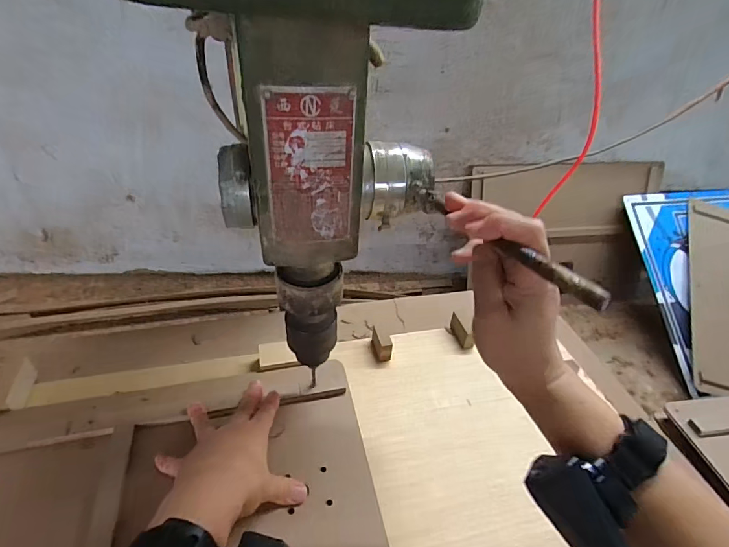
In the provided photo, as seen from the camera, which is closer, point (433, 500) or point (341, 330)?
point (433, 500)

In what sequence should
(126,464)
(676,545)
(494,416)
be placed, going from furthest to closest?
1. (494,416)
2. (126,464)
3. (676,545)

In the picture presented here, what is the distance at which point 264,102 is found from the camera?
25.6 centimetres

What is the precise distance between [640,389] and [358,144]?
112.5 cm

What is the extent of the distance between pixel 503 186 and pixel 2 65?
1254 mm

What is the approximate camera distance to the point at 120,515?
1.191 ft

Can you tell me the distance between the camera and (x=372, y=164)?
348 millimetres

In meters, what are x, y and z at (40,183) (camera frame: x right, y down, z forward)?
(-0.877, -0.245, 1.127)

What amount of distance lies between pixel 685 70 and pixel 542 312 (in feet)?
3.95

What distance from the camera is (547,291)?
0.27 m

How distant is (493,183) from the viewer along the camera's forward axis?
3.743 feet

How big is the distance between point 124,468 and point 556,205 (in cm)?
143.7

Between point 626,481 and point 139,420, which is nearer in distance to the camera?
point 626,481

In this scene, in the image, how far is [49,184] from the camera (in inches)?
44.40

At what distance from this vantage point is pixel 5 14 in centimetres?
91.0

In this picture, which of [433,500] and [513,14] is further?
[513,14]

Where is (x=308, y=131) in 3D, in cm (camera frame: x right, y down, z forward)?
(-3.6, -9.3, 27.1)

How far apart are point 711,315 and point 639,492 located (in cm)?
123.6

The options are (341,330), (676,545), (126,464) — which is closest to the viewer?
(676,545)

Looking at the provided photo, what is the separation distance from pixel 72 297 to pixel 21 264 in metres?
0.20

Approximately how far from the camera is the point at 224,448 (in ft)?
1.06

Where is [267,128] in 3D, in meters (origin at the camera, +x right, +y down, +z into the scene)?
(-0.062, -0.093, 0.266)

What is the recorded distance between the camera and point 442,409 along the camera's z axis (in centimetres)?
50.2
